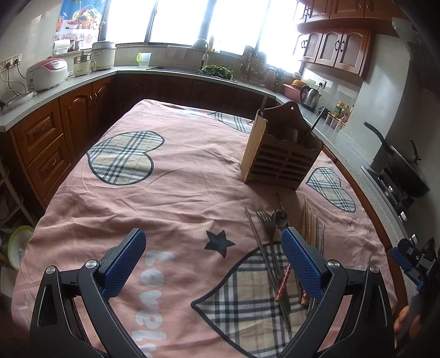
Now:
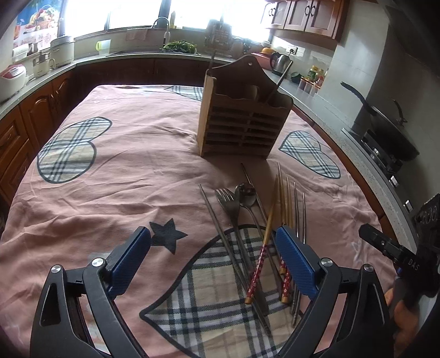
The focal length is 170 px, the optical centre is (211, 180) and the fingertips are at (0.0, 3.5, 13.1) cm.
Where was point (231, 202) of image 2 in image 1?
[269, 222]
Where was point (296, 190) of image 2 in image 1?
[317, 219]
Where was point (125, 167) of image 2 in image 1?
[181, 182]
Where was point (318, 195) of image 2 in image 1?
[334, 224]
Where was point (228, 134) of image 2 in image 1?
[269, 167]
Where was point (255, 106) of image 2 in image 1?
[293, 146]
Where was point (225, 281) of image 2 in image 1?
[261, 282]
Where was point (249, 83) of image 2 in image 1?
[290, 126]
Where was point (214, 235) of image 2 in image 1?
[255, 246]
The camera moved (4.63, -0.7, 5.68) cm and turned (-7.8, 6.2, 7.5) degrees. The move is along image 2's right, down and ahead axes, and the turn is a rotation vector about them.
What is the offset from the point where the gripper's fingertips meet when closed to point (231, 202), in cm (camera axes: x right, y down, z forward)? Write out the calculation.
In image 1: (269, 222)
Lens distortion: too large to triangulate
Estimated depth ≈ 23.4 cm
Right of the camera = (x − centre x) × depth ÷ focal length = (231 − 211) × 23.4 ÷ 170 = 2.8 cm
Down from the camera = (y − centre y) × depth ÷ focal length = (202 − 180) × 23.4 ÷ 170 = 3.0 cm
Offset = (right, down, depth) − fingertips = (2.8, 3.0, 23.4) − (0.0, 3.5, 13.1) = (2.8, -0.5, 10.3) cm
Between the fingers? no
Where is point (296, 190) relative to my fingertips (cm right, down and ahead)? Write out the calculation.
In image 1: (317, 219)
Lens distortion: too large to triangulate
Estimated depth ≈ 28.3 cm
Right of the camera ≈ 15.4 cm
Down from the camera ≈ 1.9 cm
Offset = (right, down, depth) − fingertips = (15.4, 1.9, 28.3) − (0.0, 3.5, 13.1) = (15.4, -1.6, 15.2) cm
Between the fingers? no
